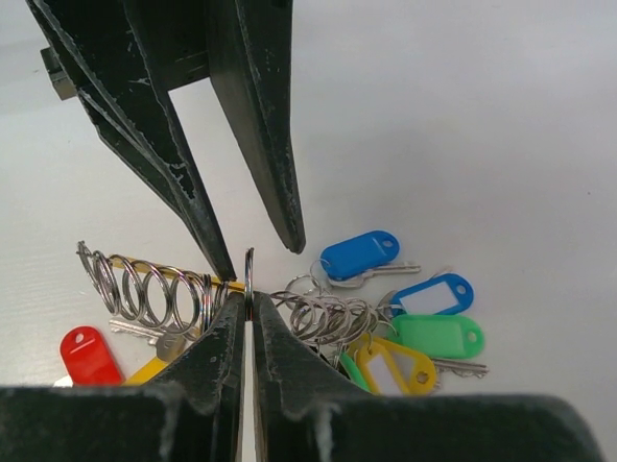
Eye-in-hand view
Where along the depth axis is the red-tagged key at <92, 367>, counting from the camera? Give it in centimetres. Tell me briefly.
The depth of the red-tagged key at <92, 367> is 23.1 cm.
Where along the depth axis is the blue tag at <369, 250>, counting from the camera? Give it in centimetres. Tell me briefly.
The depth of the blue tag at <369, 250> is 25.8 cm.
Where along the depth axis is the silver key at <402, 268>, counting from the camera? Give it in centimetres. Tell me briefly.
The depth of the silver key at <402, 268> is 25.9 cm.
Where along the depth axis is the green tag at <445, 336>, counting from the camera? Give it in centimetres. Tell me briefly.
The depth of the green tag at <445, 336> is 23.0 cm.
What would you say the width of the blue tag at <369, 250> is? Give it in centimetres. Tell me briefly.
The blue tag at <369, 250> has a width of 2.1 cm.
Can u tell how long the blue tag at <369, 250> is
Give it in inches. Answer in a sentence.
In the real world, the longest dimension of the blue tag at <369, 250> is about 1.9 in.
